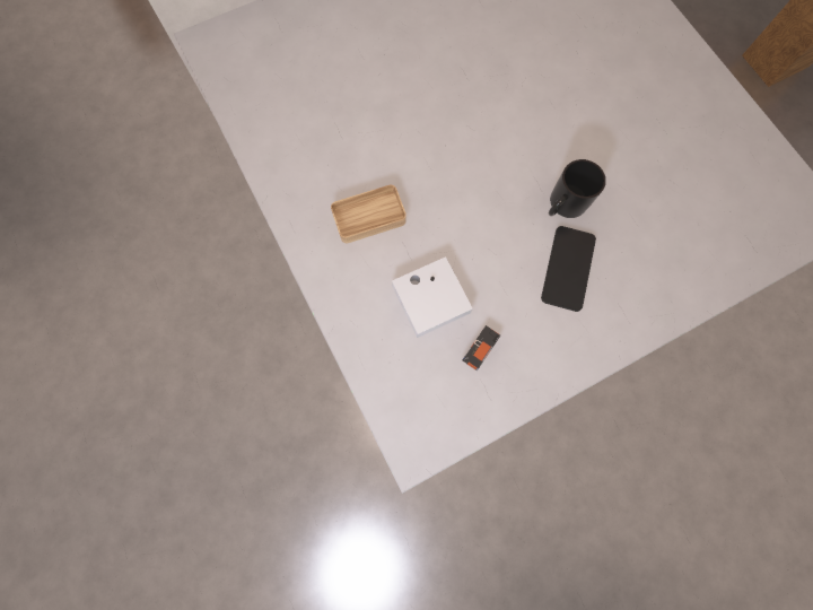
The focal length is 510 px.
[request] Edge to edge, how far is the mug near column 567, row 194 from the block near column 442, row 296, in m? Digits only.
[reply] 0.195
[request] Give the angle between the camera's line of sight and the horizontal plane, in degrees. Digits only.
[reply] 74
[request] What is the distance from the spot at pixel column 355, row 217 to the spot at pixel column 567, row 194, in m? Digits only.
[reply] 0.367
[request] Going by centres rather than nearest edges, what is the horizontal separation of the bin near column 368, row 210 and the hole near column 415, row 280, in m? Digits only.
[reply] 0.152
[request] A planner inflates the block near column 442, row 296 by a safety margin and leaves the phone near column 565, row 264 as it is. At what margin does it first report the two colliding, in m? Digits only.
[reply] 0.124
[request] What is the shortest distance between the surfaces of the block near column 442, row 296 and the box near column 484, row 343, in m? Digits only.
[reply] 0.033
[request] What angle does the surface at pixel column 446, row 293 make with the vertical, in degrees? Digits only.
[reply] 90
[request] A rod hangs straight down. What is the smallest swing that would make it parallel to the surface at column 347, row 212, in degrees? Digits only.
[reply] 89
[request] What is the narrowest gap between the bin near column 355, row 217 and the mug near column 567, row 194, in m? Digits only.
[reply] 0.246
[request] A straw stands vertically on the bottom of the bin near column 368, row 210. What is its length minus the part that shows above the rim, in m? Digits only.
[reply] 0.023
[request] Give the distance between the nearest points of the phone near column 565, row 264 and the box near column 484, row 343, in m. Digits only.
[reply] 0.100
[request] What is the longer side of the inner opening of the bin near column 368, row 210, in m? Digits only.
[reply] 0.116
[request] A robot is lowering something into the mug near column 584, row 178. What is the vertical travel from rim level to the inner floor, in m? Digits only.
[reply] 0.077
